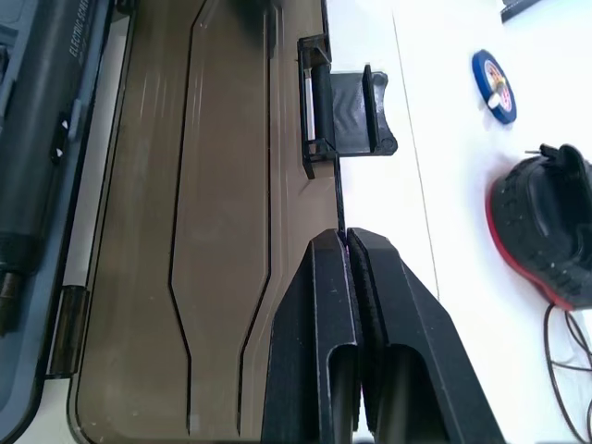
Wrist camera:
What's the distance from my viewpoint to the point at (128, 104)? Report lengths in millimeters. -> 162 millimeters.
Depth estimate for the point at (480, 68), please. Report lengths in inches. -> 18.1 inches.
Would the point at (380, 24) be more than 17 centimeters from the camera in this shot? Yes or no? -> Yes.
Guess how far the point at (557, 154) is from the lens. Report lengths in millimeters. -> 363 millimeters.
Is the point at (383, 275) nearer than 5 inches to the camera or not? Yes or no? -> Yes.
